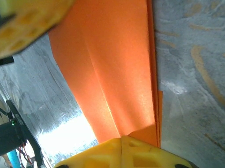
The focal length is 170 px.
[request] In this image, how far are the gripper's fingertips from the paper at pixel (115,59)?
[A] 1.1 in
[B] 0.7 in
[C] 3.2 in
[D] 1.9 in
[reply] D
